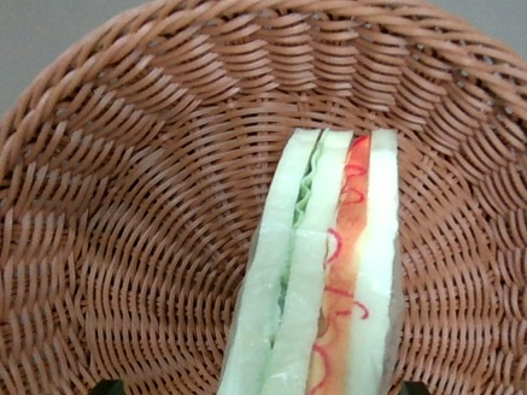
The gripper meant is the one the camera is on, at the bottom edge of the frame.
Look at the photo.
does the gripper need to shift right to line up with the sandwich near (x=311, y=329)
(Y/N)
Answer: Y.
How far is the fingertip position from the basket near (x=92, y=246)? I need it in centimetres. Digits only.
Answer: 12.9
Given the wrist camera frame, should the end effector be moved up or down to point directly at the sandwich near (x=311, y=329)?
Answer: up
